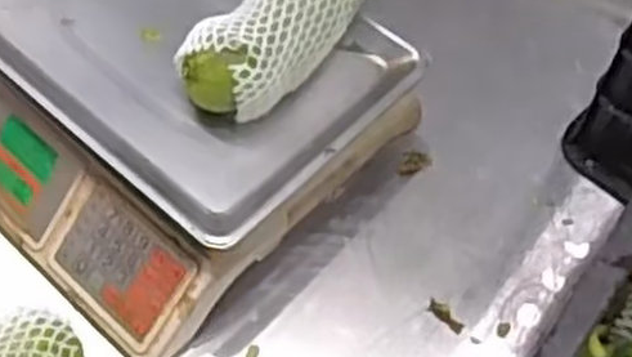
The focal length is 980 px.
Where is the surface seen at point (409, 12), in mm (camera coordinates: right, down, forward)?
(113, -206, 1255)

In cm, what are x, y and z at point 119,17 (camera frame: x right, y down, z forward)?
(-16.3, -13.3, 79.9)

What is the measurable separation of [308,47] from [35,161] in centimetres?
23.2

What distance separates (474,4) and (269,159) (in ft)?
1.93

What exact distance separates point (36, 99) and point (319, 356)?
0.30m

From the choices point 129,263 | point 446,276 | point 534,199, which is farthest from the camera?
point 534,199

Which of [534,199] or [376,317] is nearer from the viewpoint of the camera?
[376,317]

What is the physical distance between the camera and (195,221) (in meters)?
0.69

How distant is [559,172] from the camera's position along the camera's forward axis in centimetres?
91.4

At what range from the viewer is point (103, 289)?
2.413ft

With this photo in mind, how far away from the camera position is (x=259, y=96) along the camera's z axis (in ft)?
2.37

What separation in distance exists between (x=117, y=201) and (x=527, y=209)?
1.277ft

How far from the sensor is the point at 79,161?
0.74 m

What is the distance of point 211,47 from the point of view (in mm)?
709

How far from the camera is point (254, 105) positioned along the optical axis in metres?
0.72

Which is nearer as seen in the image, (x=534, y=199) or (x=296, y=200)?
(x=296, y=200)

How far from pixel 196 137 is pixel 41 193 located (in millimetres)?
133

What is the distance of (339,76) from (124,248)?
8.52 inches

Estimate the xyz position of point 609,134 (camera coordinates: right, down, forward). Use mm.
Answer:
(235, -35, 844)

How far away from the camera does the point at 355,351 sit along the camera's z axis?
0.77 metres

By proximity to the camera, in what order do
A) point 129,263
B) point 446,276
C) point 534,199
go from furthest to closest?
1. point 534,199
2. point 446,276
3. point 129,263

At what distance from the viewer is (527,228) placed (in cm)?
92.0
